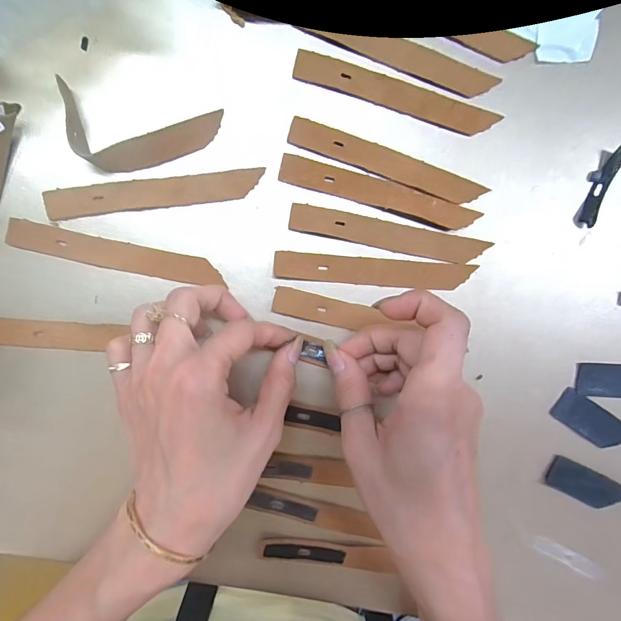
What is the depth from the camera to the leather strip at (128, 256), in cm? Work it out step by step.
Opposite edges: (6, 231), (222, 279)
True span across the line of sight ≈ 13.1 cm
Span in pixels = √((222 - 6)² + (279 - 231)²) = 221 px
Focal length ≈ 390 px
Depth = focal length × true span / span in pixels = 390 × 13.1 / 221 = 23.1 cm
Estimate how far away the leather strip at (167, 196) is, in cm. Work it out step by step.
Opposite edges: (44, 206), (258, 181)
True span across the line of sight ≈ 12.8 cm
Span in pixels = √((258 - 44)² + (206 - 181)²) = 215 px
Depth = focal length × true span / span in pixels = 390 × 12.8 / 215 = 23.2 cm
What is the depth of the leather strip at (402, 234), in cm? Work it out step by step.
Opposite edges: (290, 214), (481, 254)
True span across the line of sight ≈ 12.0 cm
Span in pixels = √((481 - 290)² + (254 - 214)²) = 195 px
Depth = focal length × true span / span in pixels = 390 × 12.0 / 195 = 24.0 cm
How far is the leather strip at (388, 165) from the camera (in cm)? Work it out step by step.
Opposite edges: (290, 128), (478, 196)
True span across the line of sight ≈ 12.0 cm
Span in pixels = √((478 - 290)² + (196 - 128)²) = 200 px
Depth = focal length × true span / span in pixels = 390 × 12.0 / 200 = 23.4 cm
